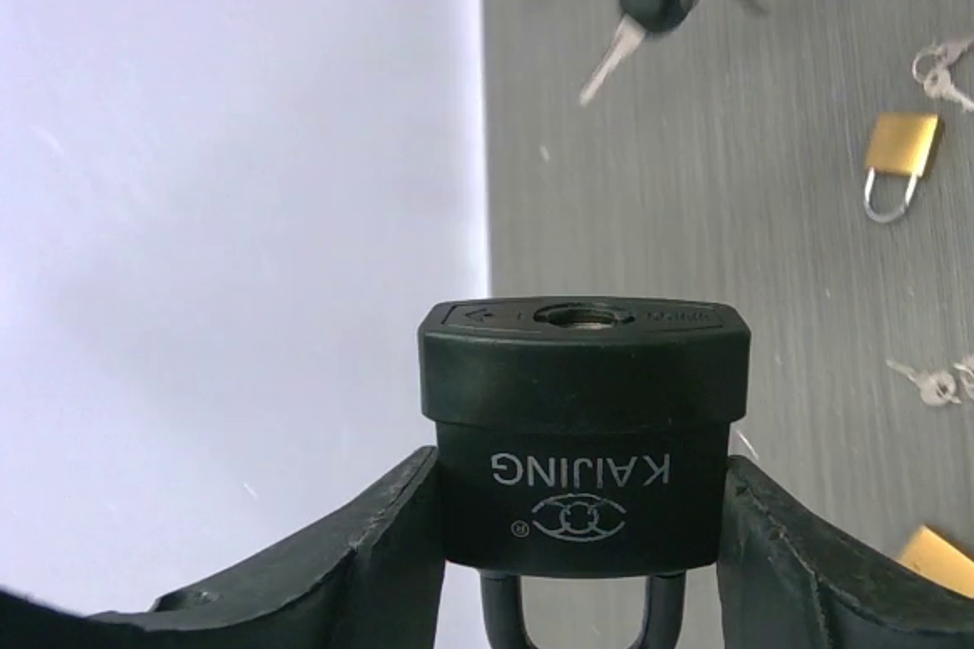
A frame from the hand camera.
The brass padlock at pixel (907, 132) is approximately 33 millimeters in width.
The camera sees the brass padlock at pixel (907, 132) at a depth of 392 millimeters.
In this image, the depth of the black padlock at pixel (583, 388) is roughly 117 millimeters.
